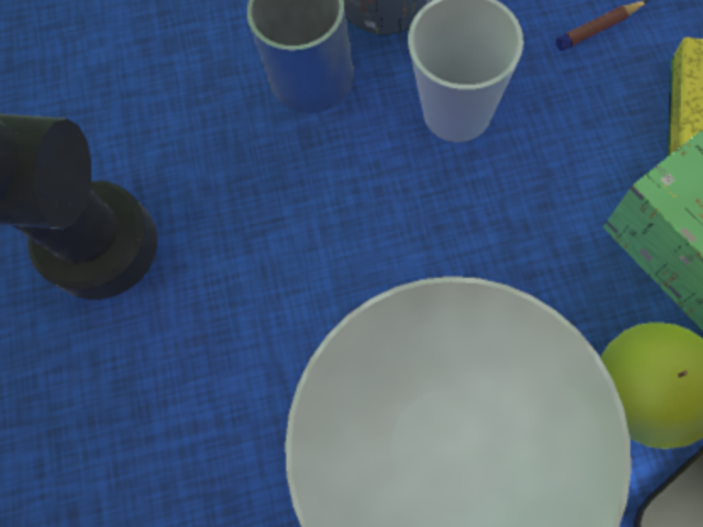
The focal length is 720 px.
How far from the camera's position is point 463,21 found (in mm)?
480

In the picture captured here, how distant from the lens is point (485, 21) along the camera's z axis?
0.473 meters

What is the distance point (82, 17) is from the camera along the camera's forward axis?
590mm

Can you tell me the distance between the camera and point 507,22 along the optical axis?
458 mm

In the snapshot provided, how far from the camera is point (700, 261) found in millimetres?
418

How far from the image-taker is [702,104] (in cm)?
49.0

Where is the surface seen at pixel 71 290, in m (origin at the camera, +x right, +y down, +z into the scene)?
(-0.184, 0.017, 0.490)

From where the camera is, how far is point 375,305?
0.425 metres

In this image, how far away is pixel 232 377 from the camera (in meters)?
0.489

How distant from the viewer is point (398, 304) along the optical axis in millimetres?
436
